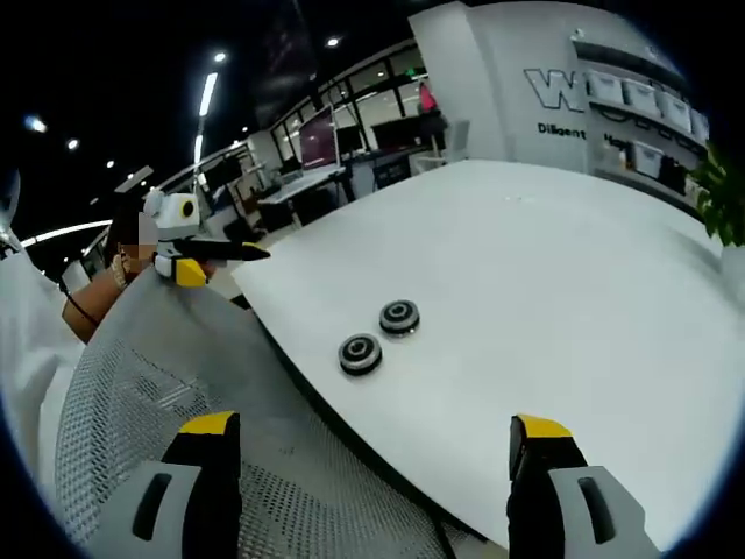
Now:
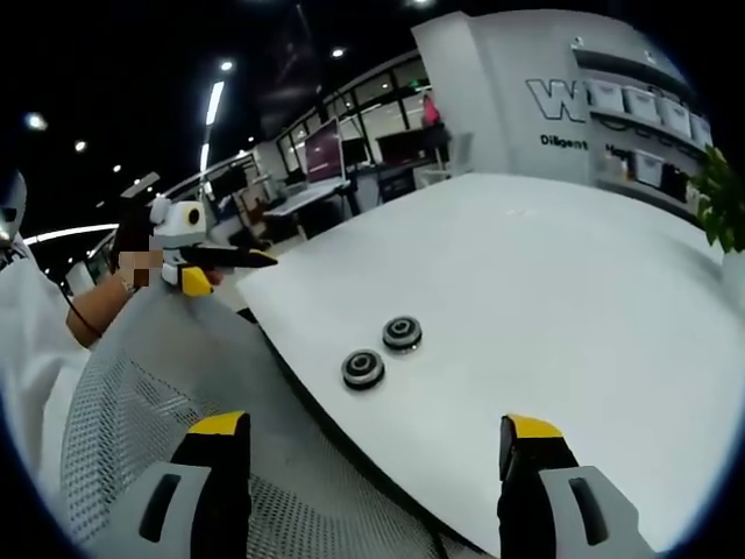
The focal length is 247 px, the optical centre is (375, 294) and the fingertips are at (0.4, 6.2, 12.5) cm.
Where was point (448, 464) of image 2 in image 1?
[450, 452]
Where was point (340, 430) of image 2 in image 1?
[338, 416]
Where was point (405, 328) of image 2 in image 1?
[402, 312]
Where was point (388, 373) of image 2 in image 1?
[385, 358]
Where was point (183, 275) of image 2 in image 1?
[177, 266]
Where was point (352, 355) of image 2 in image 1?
[348, 340]
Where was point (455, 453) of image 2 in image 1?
[457, 441]
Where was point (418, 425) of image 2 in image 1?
[417, 412]
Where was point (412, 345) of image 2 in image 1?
[410, 329]
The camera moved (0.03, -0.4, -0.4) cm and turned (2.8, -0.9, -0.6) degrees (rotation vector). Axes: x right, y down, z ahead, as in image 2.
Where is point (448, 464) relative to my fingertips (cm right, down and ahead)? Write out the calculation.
Same point in image 1: (450, 452)
Lens distortion: too large to triangulate
Depth ~ 15.2 cm
Right of the camera ~ 5.6 cm
Down from the camera ~ 13.1 cm
Offset = (right, down, depth) - fingertips = (5.6, 13.1, 15.2) - (0.4, 6.2, 12.5) = (5.2, 6.9, 2.7) cm
Would closing now pinch that exact spot? no
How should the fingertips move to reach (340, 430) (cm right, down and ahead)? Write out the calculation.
Same point in image 1: (338, 416)
Lens distortion: too large to triangulate
Depth ~ 20.8 cm
Right of the camera ~ -3.3 cm
Down from the camera ~ 12.9 cm
Offset = (right, down, depth) - fingertips = (-3.3, 12.9, 20.8) - (0.4, 6.2, 12.5) = (-3.7, 6.7, 8.3) cm
Would closing now pinch that exact spot? no
